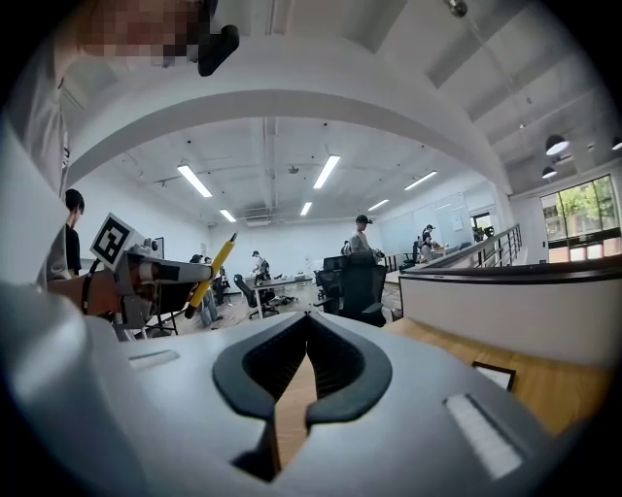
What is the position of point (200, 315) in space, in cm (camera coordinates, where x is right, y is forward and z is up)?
(-243.4, 261.2, -157.2)

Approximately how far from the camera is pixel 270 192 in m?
4.722

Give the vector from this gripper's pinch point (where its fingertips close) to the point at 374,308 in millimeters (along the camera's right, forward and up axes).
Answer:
(508, 932, -440)

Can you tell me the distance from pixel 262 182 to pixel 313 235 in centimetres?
293.3

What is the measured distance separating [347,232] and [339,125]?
14.203ft

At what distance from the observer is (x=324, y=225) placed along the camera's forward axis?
6.168 metres

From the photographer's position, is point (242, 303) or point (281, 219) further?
point (281, 219)

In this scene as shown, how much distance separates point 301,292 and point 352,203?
4423 millimetres

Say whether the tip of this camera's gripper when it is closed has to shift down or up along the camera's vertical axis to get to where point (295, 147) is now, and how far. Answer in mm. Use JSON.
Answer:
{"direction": "up", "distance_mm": 2392}

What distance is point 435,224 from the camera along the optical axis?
4.416 metres

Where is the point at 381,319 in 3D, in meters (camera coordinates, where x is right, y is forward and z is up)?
(0.644, 1.168, -0.678)

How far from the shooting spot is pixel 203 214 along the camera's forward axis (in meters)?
4.871

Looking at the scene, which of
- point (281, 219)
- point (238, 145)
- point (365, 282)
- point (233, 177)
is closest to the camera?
point (365, 282)

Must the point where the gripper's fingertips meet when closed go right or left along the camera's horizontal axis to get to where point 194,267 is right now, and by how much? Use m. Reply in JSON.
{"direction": "left", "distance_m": 0.157}

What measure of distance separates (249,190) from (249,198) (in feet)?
1.846

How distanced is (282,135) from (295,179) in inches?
72.70

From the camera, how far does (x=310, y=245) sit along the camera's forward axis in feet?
19.610

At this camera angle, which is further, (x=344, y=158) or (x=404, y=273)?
(x=344, y=158)

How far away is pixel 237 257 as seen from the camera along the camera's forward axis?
214.71 inches

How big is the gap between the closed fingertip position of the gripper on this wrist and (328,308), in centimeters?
155.8

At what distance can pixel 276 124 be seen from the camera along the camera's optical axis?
221.3cm

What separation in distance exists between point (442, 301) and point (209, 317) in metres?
4.022

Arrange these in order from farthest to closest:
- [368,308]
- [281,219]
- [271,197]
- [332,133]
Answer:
[281,219] → [271,197] → [332,133] → [368,308]

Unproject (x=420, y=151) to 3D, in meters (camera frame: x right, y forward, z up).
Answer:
(3.412, 3.449, 2.908)

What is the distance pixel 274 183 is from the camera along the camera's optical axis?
14.356ft

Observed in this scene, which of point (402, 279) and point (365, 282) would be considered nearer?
point (402, 279)

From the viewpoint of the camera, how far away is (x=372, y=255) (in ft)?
4.653
